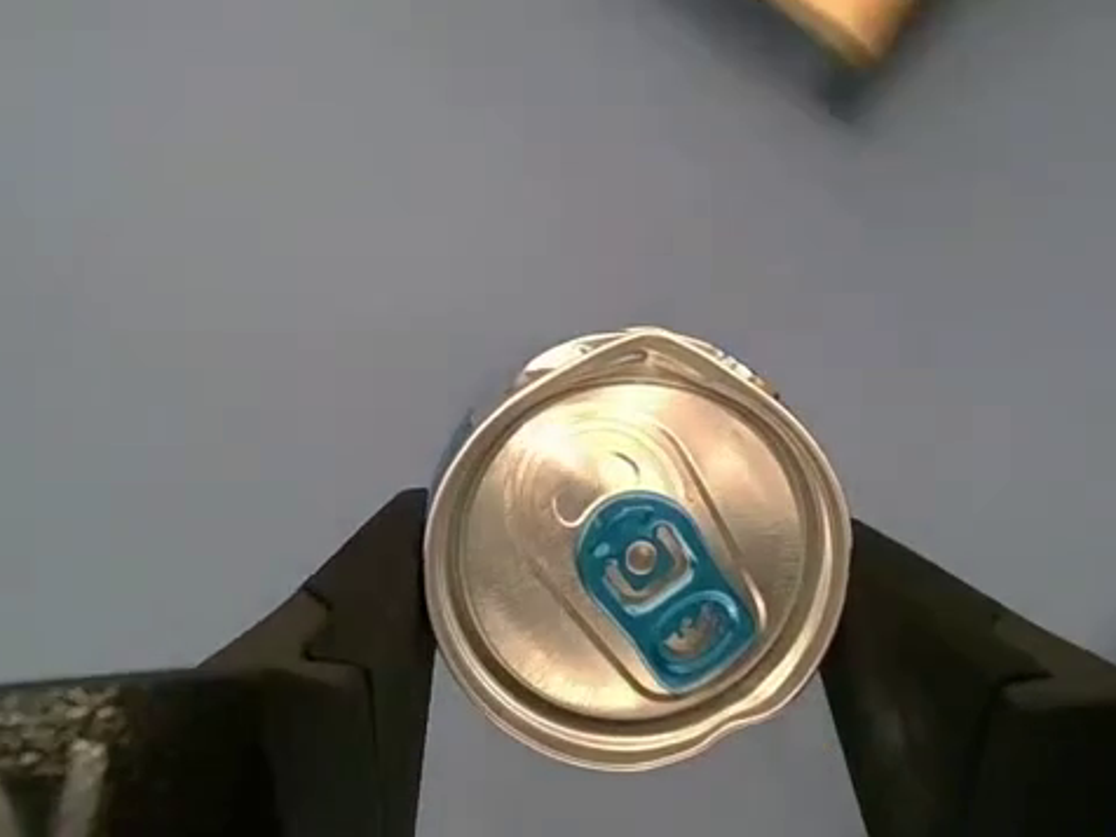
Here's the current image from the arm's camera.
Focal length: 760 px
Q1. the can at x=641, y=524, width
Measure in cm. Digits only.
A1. 5.0

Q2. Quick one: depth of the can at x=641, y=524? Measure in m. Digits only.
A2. 0.089

